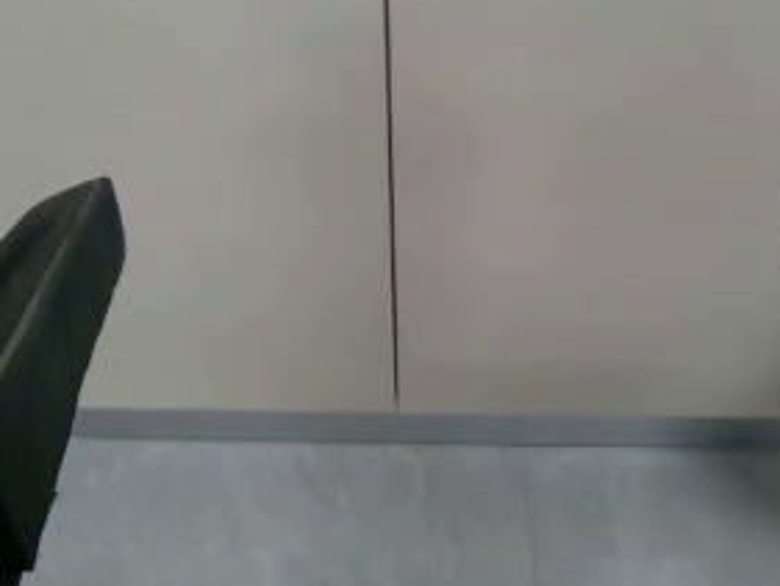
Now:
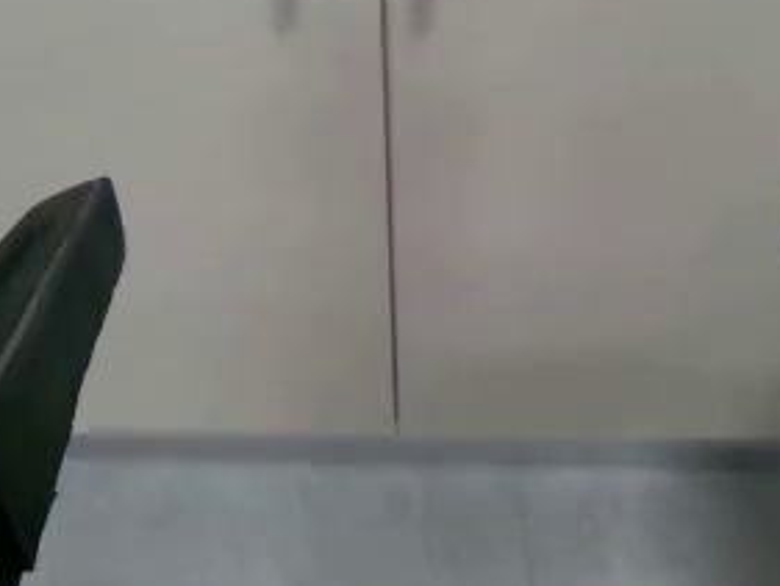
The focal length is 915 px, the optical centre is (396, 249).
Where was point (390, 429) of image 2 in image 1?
[391, 404]
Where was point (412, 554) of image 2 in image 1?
[412, 534]
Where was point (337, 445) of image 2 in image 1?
[335, 424]
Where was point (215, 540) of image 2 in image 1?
[210, 520]
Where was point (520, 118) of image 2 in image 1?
[526, 70]
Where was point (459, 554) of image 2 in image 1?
[461, 534]
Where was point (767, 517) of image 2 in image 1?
[776, 497]
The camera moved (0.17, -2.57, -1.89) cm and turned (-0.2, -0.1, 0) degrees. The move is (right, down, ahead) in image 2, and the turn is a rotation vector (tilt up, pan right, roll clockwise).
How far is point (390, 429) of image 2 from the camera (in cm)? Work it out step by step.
In image 1: (391, 404)
Lens distortion: small
With the camera's turn undone = (391, 404) rotated by (0.2, 0.1, 0) degrees = (393, 401)
Parallax in y = 401 - 429 = -28 px
Pixels from centre = 401 - 249 = 152 px
Depth = (focal length * move down - pixels from centre * move ahead) / parallax = (915 * (-2.57) - 152 * (-1.89)) / (-28) = (-2351.55 - (-287.28)) / (-28) = -2064.27 / (-28) = 73.7 cm
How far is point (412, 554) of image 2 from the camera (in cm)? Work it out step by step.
In image 1: (412, 534)
Lens distortion: small
With the camera's turn undone = (412, 534) rotated by (0.2, 0.1, 0) degrees = (414, 531)
Parallax in y = 531 - 554 = -23 px
Pixels from centre = 531 - 249 = 282 px
Depth = (focal length * move down - pixels from centre * move ahead) / parallax = (915 * (-2.57) - 282 * (-1.89)) / (-23) = (-2351.55 - (-532.98)) / (-23) = -1818.57 / (-23) = 79.1 cm
